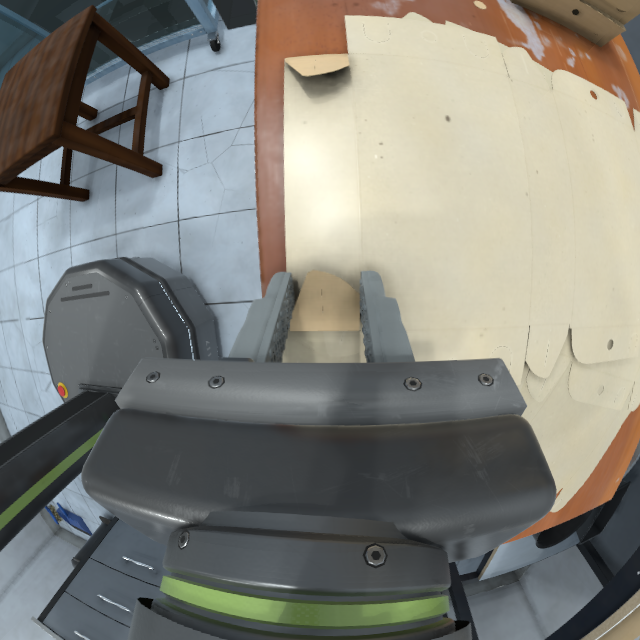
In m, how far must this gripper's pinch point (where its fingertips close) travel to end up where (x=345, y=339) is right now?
0.035

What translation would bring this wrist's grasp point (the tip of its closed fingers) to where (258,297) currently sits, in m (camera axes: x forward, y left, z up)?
(0.625, 0.170, 0.043)

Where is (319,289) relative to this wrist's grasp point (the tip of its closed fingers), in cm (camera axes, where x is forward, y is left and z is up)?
(-0.7, 0.4, -0.2)

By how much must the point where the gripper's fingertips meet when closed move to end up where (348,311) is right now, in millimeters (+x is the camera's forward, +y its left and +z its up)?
(1, -12, -13)

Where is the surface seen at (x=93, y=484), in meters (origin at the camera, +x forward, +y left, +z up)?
(0.046, 0.051, -0.037)

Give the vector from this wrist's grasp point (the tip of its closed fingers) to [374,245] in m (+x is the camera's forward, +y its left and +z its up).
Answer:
(0.000, -0.027, 0.024)

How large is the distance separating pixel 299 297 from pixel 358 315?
0.113 feet

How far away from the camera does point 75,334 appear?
1.865 feet

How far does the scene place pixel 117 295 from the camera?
54.0cm

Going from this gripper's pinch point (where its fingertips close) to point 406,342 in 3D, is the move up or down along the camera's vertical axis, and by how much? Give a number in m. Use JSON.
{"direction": "down", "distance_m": 0.026}

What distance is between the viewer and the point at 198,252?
77.2cm

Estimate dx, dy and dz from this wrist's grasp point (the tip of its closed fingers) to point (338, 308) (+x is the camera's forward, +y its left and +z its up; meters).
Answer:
(0.000, -0.007, -0.012)

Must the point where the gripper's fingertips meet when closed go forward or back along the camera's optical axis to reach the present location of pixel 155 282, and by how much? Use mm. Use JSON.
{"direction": "forward", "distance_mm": 436}

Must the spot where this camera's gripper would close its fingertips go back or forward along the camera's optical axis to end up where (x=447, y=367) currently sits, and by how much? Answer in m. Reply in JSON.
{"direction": "back", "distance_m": 0.089}

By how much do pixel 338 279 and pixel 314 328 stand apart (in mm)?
36

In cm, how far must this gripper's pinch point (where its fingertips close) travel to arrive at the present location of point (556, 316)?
16.4

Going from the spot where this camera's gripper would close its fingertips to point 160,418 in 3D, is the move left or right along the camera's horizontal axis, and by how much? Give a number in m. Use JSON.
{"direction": "left", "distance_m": 0.042}

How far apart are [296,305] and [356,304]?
0.033 meters

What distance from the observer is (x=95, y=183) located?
740 millimetres

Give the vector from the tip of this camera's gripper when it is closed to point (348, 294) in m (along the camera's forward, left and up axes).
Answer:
(-0.006, -0.011, -0.005)
